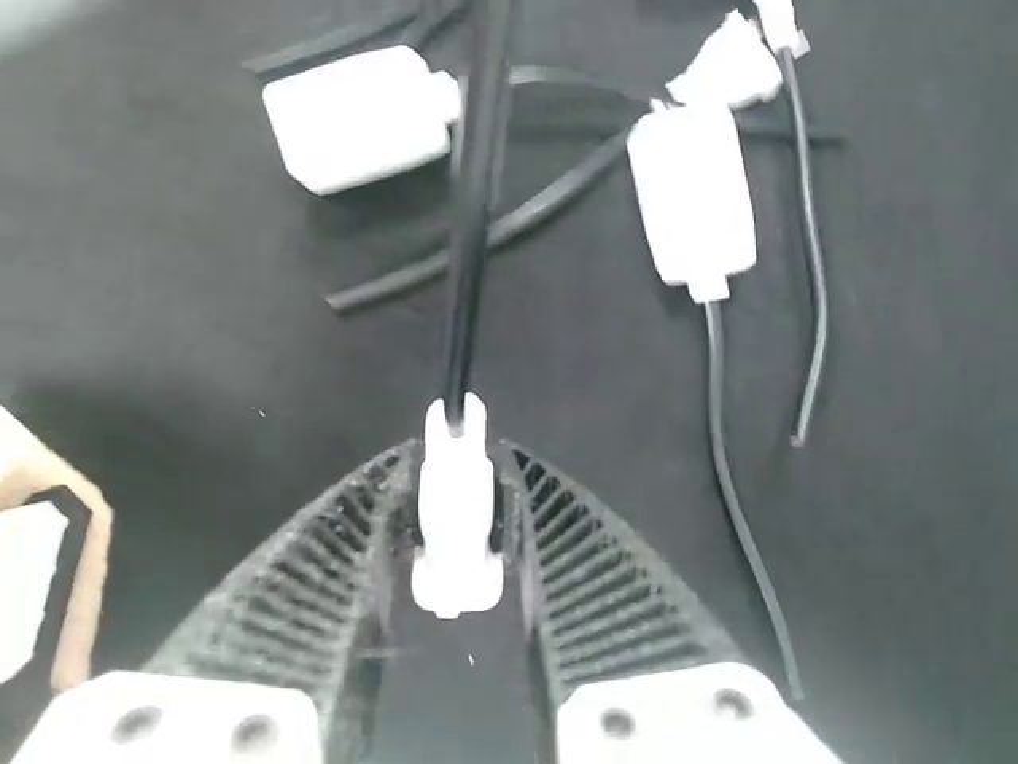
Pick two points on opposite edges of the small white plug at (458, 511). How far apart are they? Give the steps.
Real size ≈ 3.1 cm
Opposite edges: (458, 435), (458, 615)
Size in the image = 615 - 435 = 180 px
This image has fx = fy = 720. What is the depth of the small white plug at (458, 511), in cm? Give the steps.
Distance from the camera = focal length * real size / size in the image = 720 * 3.1 / 180 = 12.4 cm
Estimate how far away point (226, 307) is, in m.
0.242
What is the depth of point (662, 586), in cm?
9.3
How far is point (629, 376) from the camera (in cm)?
24.3
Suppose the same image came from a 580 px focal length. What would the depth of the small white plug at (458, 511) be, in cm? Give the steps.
Distance from the camera = focal length * real size / size in the image = 580 * 3.1 / 180 = 10.0 cm
